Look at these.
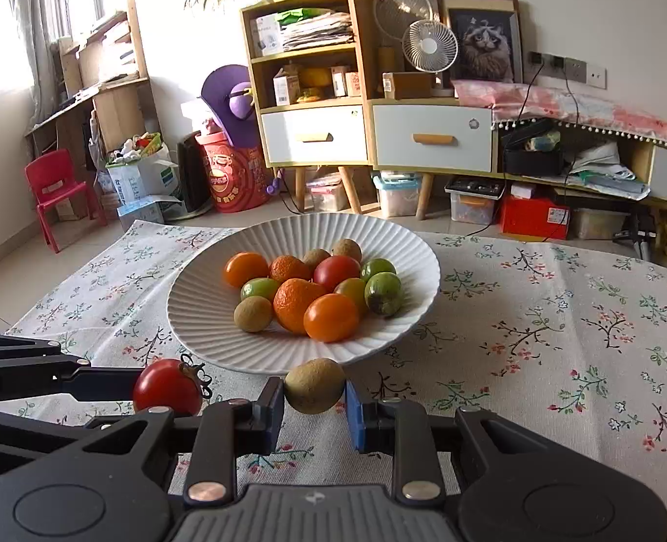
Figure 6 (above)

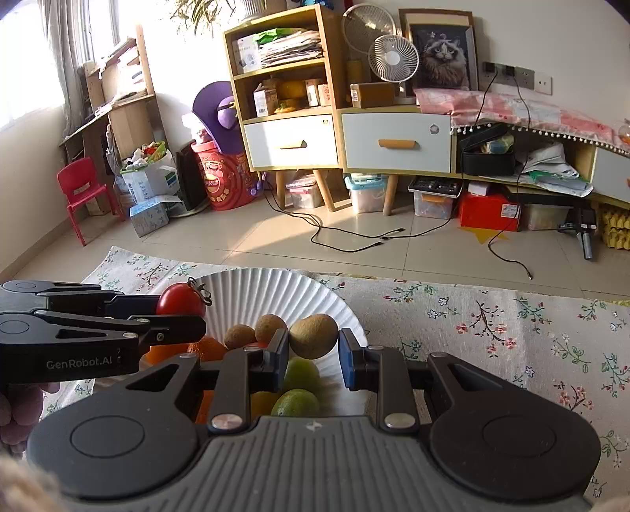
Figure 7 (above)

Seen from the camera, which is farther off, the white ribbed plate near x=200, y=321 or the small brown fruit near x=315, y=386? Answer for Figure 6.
The white ribbed plate.
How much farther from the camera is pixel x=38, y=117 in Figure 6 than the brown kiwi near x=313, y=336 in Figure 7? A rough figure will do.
1.48m.
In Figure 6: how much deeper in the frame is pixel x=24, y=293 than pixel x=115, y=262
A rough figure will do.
~0.68m.
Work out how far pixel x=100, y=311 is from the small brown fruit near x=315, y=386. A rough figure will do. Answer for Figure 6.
~0.30m.
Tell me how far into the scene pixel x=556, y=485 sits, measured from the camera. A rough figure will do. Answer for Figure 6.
~0.05m.
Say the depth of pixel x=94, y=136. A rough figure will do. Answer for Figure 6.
~1.39m.
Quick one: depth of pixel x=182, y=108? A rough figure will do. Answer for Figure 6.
~1.54m.
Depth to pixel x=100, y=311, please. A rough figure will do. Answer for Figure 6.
~0.32m.
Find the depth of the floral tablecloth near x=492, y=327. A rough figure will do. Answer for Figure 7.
~0.21m.
